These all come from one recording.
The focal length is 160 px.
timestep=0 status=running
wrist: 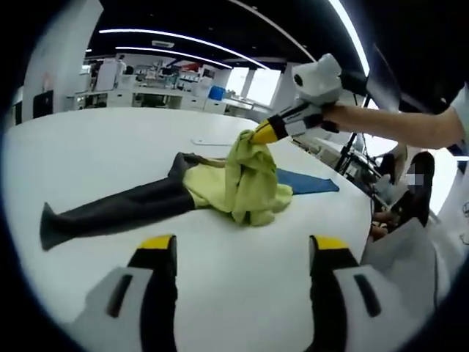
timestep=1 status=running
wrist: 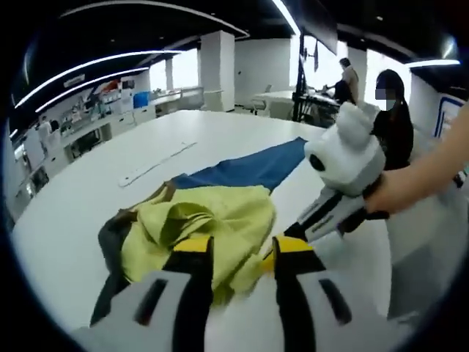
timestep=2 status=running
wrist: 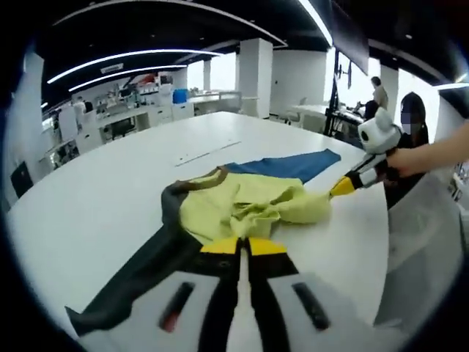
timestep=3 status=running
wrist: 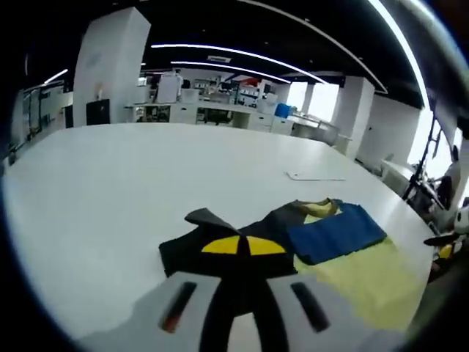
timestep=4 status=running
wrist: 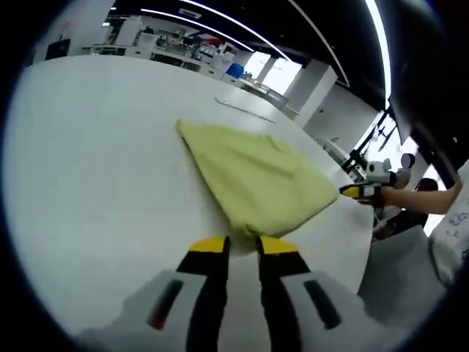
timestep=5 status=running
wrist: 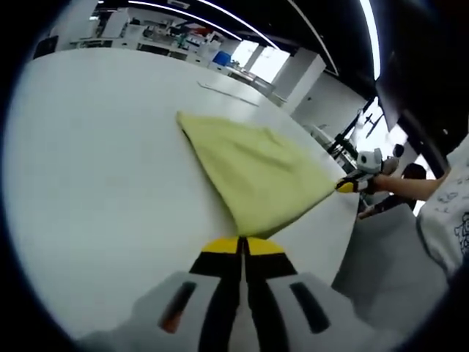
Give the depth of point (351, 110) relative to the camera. 370cm.
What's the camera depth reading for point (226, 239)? 11cm.
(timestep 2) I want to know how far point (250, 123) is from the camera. 91cm.
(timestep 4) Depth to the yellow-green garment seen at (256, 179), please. 21cm.
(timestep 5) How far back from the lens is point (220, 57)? 211cm.
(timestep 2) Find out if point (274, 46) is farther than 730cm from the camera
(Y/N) N.
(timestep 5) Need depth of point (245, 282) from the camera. 10cm.
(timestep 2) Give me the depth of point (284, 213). 25cm.
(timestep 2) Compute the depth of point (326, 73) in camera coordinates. 349cm.
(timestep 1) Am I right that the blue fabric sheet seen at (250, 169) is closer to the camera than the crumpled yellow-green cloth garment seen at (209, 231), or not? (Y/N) N.
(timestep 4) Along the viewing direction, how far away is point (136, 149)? 15cm.
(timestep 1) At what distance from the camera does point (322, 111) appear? 173cm.
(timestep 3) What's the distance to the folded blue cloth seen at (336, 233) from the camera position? 27cm.
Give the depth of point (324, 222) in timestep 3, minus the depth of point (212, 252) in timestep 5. 21cm.
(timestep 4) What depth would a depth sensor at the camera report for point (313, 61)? 348cm.
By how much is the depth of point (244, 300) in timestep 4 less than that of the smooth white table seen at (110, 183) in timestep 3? 19cm.
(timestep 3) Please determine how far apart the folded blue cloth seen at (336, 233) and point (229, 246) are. 29cm.
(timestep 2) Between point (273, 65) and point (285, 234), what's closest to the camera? Point (285, 234).
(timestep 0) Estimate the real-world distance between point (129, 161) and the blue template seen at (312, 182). 59cm.
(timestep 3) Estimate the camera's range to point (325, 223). 30cm.
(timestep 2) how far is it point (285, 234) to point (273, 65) 571cm.
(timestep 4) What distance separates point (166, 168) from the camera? 15cm.
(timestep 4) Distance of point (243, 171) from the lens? 21cm.
